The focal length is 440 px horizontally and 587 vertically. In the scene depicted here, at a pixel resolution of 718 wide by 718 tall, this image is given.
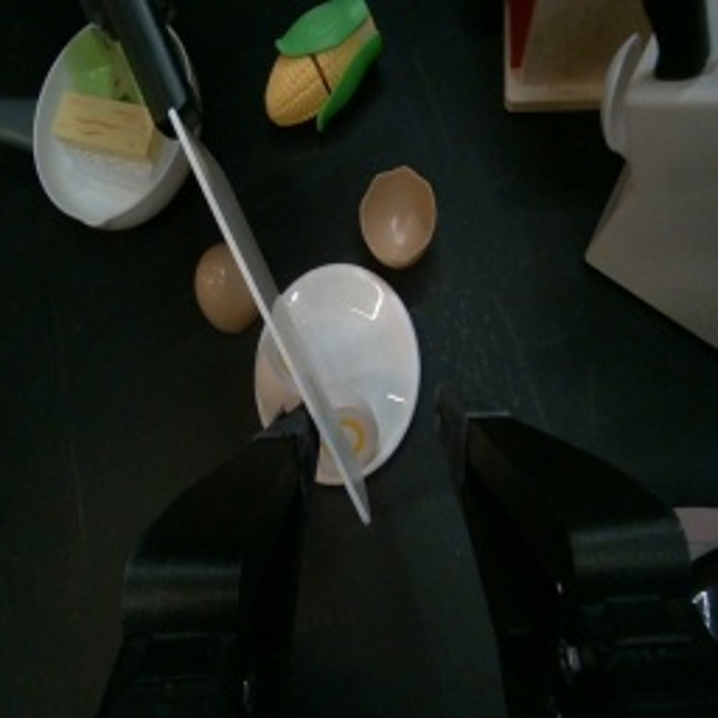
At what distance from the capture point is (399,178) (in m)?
0.262

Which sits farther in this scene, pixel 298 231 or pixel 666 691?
pixel 298 231

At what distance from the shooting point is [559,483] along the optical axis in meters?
0.088

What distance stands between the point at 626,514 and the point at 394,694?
0.643 ft

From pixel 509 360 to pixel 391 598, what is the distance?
123 millimetres

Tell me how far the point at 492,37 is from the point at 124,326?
29.8cm

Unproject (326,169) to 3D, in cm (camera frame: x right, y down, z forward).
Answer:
(-2.2, -9.9, 30.4)

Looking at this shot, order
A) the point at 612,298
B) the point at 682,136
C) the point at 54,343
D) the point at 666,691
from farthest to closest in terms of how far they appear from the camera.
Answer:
the point at 54,343 → the point at 612,298 → the point at 682,136 → the point at 666,691

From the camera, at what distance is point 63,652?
273mm

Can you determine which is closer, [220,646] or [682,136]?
[220,646]

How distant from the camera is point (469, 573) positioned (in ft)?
0.792

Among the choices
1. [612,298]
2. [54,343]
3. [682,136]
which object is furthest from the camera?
[54,343]

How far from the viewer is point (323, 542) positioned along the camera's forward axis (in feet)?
0.844

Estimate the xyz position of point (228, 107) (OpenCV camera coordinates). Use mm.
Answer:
(-98, -142, 330)

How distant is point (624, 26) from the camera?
237 mm

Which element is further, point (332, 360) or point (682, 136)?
point (332, 360)

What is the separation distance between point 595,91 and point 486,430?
238 millimetres

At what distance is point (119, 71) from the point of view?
30.5 cm

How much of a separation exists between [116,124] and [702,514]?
1.273 feet

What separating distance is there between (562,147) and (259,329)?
0.214 meters

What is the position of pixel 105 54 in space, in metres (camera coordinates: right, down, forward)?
(-0.180, -0.163, 0.310)

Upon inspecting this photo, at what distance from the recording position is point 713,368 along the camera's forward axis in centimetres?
23.9

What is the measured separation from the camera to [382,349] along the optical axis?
10.50 inches
